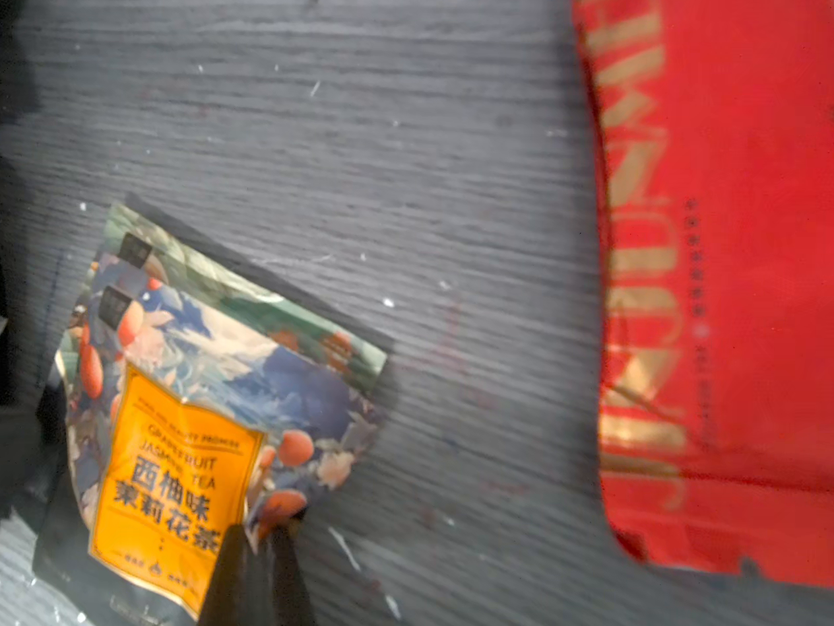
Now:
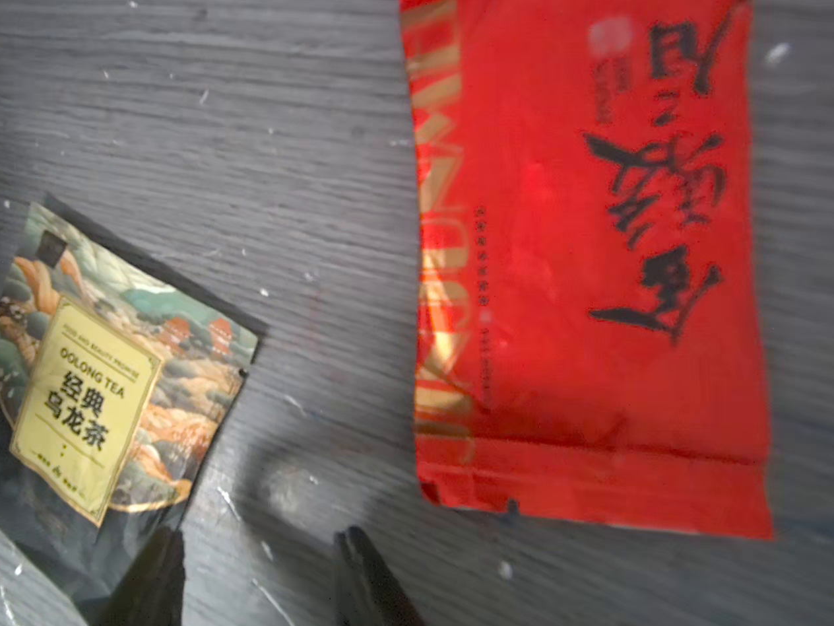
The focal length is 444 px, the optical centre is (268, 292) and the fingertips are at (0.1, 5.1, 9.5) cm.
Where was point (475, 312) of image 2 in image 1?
[687, 325]
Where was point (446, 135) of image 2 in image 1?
[645, 116]
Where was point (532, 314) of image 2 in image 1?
[768, 327]
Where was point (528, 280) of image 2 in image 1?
[761, 286]
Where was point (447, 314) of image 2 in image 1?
[649, 327]
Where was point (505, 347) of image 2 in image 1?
[731, 367]
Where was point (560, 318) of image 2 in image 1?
[809, 332]
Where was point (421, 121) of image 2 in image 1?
[612, 100]
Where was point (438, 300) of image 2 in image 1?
[637, 310]
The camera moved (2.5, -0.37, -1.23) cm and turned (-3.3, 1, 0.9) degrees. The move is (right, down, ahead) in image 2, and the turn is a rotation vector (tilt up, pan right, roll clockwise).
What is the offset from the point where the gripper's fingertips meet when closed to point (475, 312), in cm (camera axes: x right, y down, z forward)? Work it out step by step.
Match in image 1: (687, 325)
Lens distortion: small
Corrected for the turn = (687, 325) rotated by (3.3, -1, -0.9) degrees = (672, 293)
Parallax in x = 672 - 475 = 197 px
Pixels from centre = 672 - 268 = 404 px
Depth = (focal length * move right - pixels from centre * move ahead) / parallax = (444 * 2.5 - 404 * (-1.23)) / 197 = (1110 - (-496.92)) / 197 = 1606.92 / 197 = 8.2 cm
Right of the camera = (x - centre x) * depth / focal length = (475 - 268) * 8.2 / 444 = 3.8 cm
Down from the camera = (y - centre y) * depth / focal length = (312 - 292) * 8.2 / 444 = 0.4 cm
From the fingertips = (right, down, depth) - fingertips = (3.8, 0.4, 8.2) - (0.1, 5.1, 9.5) = (3.7, -4.7, -1.3) cm
Between the fingers? no
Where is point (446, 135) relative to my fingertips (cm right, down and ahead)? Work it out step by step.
Match in image 1: (645, 116)
Lens distortion: small
Corrected for the turn = (645, 116) rotated by (3.3, -1, -0.9) degrees = (638, 83)
Parallax in x = 638 - 446 = 192 px
Pixels from centre = 638 - 268 = 370 px
Depth = (focal length * move right - pixels from centre * move ahead) / parallax = (444 * 2.5 - 370 * (-1.23)) / 192 = (1110 - (-455.1)) / 192 = 1565.1 / 192 = 8.2 cm
Right of the camera ≈ 3.3 cm
Down from the camera ≈ -2.7 cm
From the fingertips = (right, down, depth) - fingertips = (3.3, -2.7, 8.2) - (0.1, 5.1, 9.5) = (3.2, -7.8, -1.3) cm
Between the fingers? no
